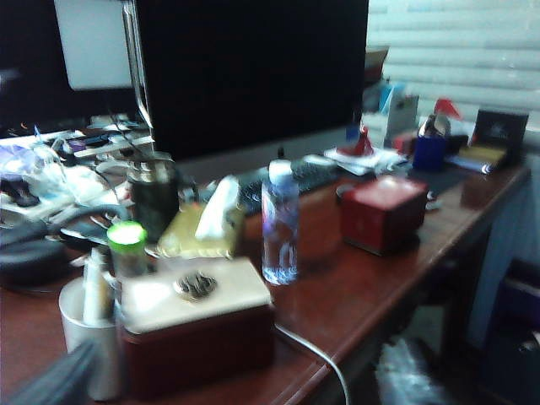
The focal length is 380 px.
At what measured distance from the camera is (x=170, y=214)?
69.4 cm

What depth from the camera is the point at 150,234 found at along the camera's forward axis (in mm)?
697

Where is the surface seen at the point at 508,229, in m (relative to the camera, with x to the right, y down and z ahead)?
(0.767, 0.091, 1.267)

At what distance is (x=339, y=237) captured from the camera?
760 millimetres

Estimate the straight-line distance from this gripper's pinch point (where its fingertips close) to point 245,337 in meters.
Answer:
0.35

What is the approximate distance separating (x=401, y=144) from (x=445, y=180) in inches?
9.84

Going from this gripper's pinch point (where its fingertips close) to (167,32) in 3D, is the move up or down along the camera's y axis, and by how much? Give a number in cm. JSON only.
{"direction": "up", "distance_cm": 32.9}

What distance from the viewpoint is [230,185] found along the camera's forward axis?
581 mm

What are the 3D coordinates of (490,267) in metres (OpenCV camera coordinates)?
(0.746, 0.230, 1.333)

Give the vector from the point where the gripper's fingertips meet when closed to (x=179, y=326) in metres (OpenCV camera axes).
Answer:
(-0.088, 0.089, 0.294)

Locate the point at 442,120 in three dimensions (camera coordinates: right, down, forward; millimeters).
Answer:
(514, -249, 1183)

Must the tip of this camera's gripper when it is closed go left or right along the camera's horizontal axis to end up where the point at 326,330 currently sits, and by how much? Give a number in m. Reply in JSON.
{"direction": "right", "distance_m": 0.079}

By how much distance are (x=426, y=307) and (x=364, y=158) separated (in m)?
0.57

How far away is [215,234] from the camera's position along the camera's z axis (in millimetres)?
547

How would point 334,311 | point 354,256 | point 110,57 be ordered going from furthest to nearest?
point 110,57
point 354,256
point 334,311

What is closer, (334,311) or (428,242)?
(334,311)

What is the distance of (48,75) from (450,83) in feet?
4.01

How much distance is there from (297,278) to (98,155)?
0.85m

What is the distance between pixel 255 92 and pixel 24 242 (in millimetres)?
517

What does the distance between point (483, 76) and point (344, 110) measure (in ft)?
1.68

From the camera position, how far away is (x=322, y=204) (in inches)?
36.06

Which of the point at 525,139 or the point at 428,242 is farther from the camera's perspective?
the point at 525,139

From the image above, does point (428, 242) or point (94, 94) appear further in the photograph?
point (94, 94)

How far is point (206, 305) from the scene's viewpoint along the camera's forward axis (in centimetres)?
41.1

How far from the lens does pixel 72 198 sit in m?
0.85

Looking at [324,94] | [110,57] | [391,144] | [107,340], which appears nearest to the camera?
[107,340]

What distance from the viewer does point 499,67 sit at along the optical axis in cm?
118.4
